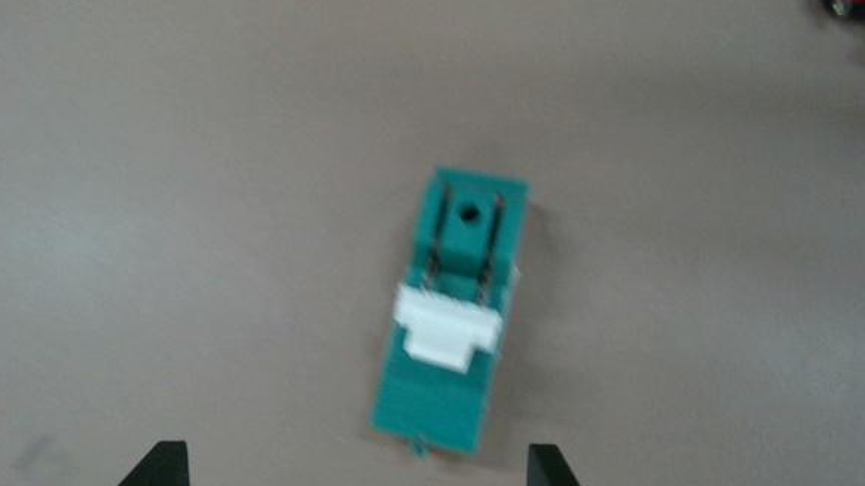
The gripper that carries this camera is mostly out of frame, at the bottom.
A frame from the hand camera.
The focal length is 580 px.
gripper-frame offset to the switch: right: 3.1 cm, up: 3.5 cm, forward: 5.2 cm
